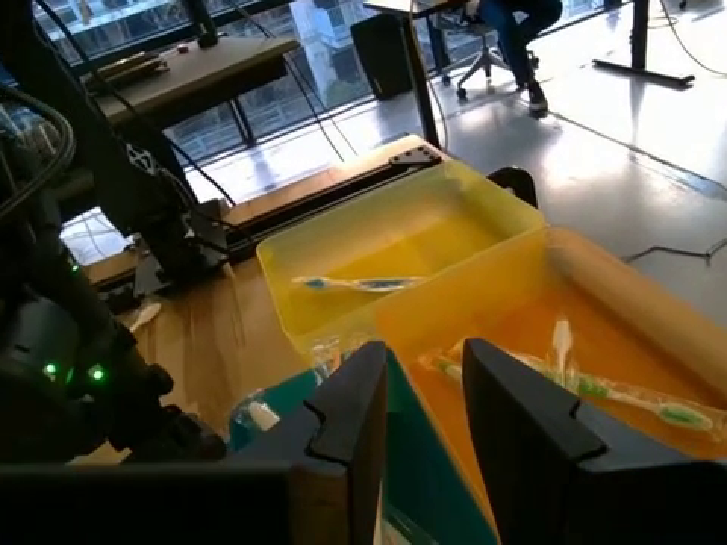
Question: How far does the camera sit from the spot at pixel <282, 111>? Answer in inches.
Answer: 139.1 inches.

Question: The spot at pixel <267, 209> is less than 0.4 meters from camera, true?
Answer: No.

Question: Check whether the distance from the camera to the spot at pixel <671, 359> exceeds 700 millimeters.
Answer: No.

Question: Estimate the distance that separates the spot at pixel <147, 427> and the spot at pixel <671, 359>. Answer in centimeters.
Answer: 36.1 centimeters.

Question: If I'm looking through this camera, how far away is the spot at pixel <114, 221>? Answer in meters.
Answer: 0.581 meters.

